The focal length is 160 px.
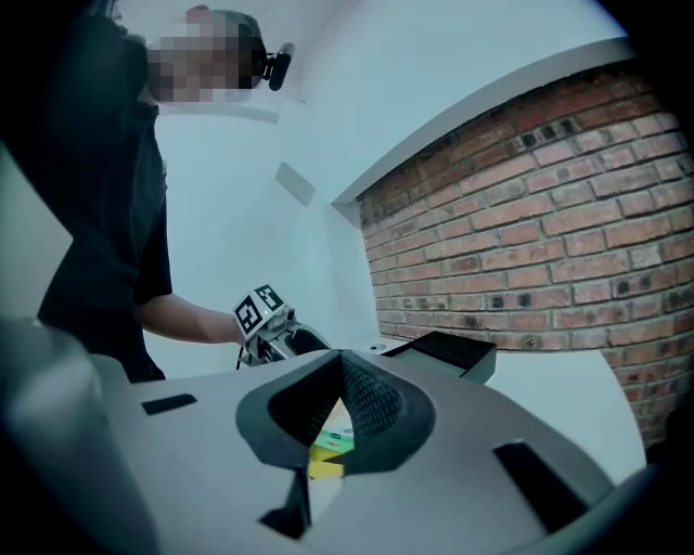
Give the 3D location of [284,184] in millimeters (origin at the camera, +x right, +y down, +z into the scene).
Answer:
(-324, -470, 779)

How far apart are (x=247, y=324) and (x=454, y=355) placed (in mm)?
436

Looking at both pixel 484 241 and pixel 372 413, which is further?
pixel 484 241

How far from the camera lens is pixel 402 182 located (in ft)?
1.928

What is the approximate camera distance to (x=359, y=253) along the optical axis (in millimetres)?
797

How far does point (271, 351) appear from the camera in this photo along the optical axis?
241mm

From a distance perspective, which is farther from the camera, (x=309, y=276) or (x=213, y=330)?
(x=309, y=276)

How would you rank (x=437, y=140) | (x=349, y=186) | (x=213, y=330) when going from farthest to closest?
1. (x=349, y=186)
2. (x=437, y=140)
3. (x=213, y=330)

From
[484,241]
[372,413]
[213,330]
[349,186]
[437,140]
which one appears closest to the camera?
[372,413]

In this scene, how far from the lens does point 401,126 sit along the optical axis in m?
0.390

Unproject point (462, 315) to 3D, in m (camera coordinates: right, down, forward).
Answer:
(0.379, 0.139, 0.456)

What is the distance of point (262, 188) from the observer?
0.734m

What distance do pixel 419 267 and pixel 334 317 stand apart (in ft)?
1.358

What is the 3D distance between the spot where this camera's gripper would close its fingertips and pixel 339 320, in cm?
61.3

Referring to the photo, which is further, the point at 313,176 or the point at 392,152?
the point at 313,176

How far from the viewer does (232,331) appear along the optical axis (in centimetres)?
27.1

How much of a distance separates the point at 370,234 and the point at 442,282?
40.3 centimetres

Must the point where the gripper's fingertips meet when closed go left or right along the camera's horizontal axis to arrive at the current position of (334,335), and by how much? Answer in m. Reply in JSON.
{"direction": "left", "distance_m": 0.044}

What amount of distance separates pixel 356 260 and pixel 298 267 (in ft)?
0.918

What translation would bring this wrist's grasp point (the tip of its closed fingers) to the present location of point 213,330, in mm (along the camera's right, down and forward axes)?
(-247, 57, 148)

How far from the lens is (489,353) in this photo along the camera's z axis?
0.887ft

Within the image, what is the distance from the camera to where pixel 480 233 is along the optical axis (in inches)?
15.48

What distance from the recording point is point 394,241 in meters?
0.662

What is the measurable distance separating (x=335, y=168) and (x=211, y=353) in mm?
963

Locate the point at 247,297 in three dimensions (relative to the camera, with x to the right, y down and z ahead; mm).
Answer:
(-165, 41, 251)

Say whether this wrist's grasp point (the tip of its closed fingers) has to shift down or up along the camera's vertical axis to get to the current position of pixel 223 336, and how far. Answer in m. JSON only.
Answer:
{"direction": "down", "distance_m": 0.071}

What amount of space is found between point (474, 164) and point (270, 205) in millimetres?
856
